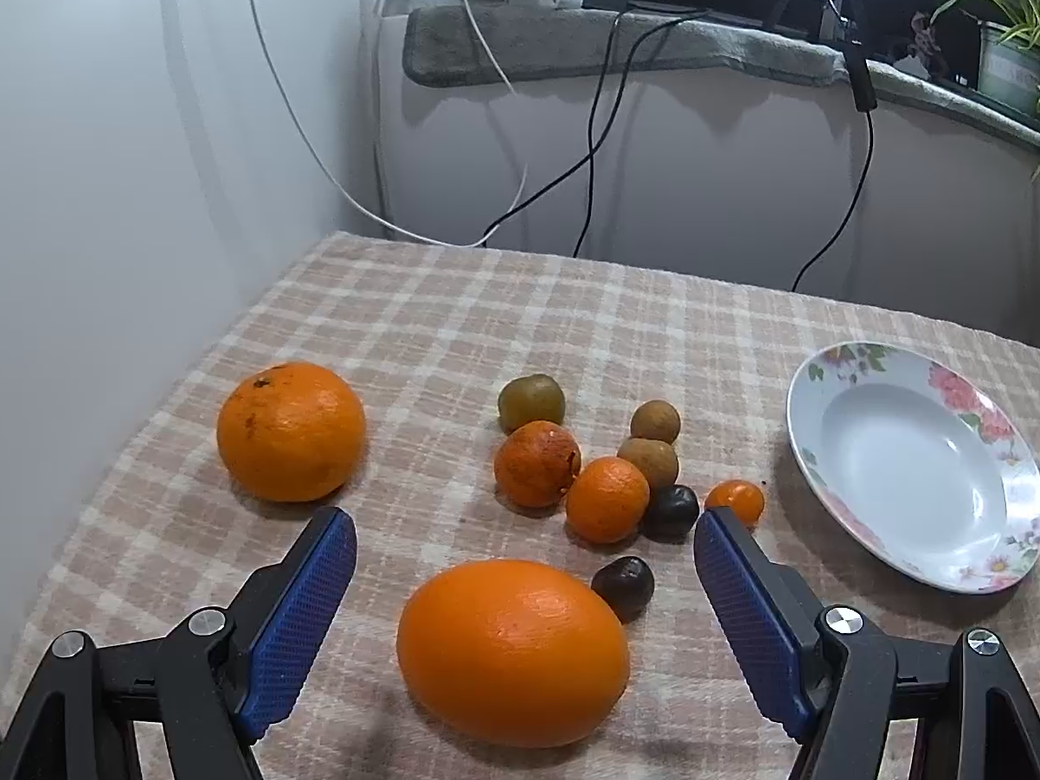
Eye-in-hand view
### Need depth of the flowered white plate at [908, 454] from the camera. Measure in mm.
252 mm.

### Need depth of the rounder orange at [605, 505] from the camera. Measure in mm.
209 mm.

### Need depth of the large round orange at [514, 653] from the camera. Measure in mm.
133 mm.

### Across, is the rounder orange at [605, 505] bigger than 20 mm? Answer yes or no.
Yes.

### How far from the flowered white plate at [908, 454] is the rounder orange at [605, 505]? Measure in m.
0.198 m.

